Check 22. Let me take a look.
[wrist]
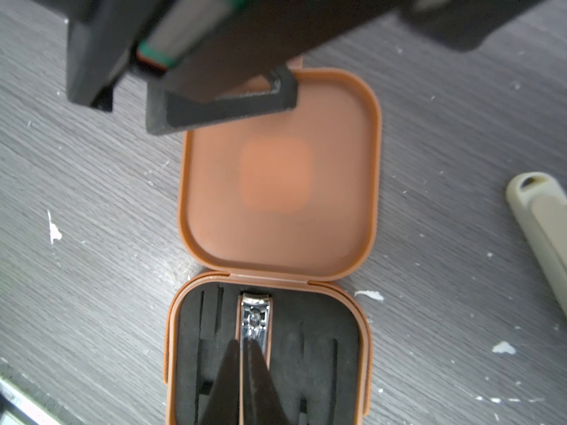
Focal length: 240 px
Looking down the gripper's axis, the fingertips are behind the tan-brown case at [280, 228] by 2.0 in.
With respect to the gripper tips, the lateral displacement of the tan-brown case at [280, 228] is 0.6 in to the right.
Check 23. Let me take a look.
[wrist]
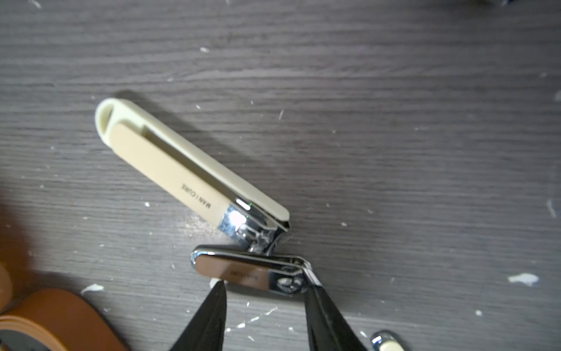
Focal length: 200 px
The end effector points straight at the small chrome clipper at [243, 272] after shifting 0.6 in to the left and 0.4 in up.
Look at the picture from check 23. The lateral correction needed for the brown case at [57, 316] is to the left.
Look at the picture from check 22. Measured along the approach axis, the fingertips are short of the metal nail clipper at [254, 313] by 1.3 in.
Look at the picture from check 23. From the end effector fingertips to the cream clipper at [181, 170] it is 2.6 in.
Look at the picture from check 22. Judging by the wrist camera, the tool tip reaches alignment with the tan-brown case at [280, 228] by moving up.
